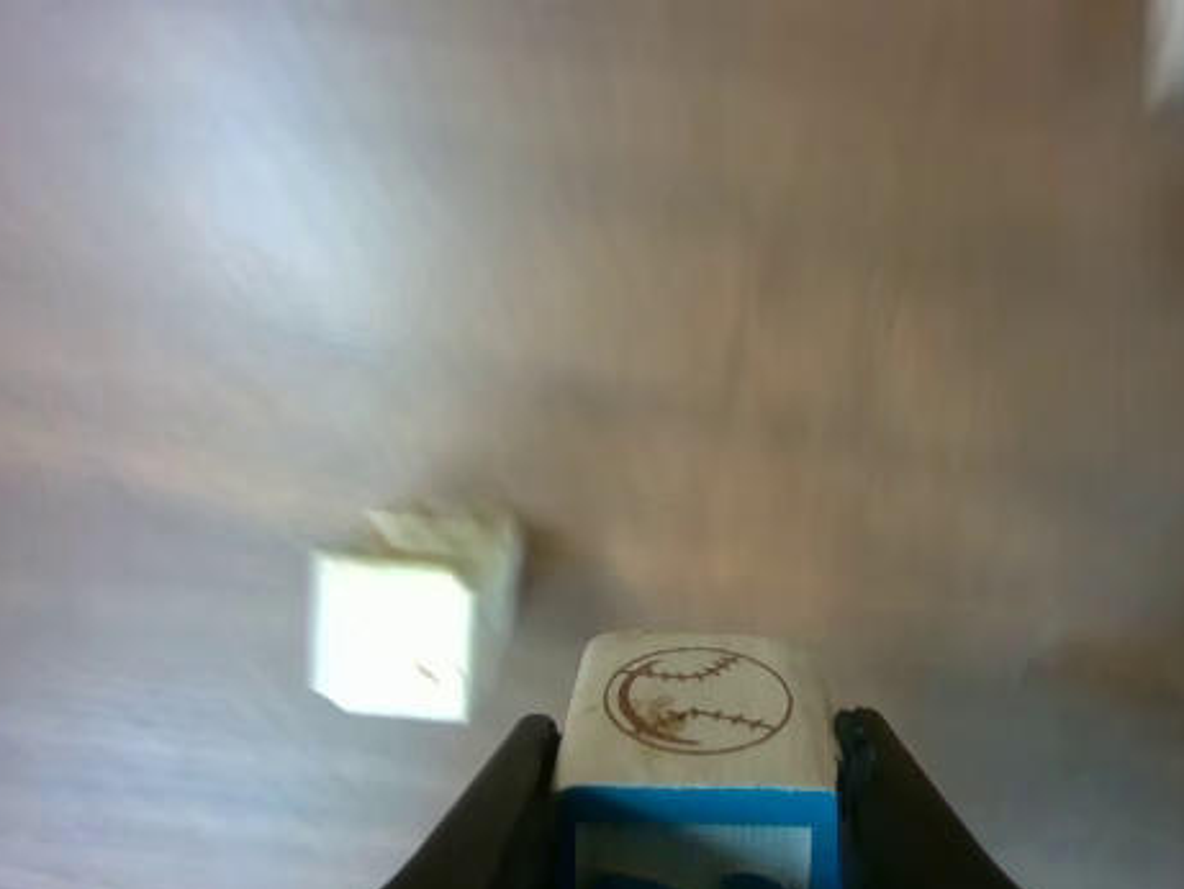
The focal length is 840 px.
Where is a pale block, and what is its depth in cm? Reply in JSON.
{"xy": [694, 761], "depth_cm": 8.0}
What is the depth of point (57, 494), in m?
0.225
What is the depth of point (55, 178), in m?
0.212
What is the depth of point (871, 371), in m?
0.224
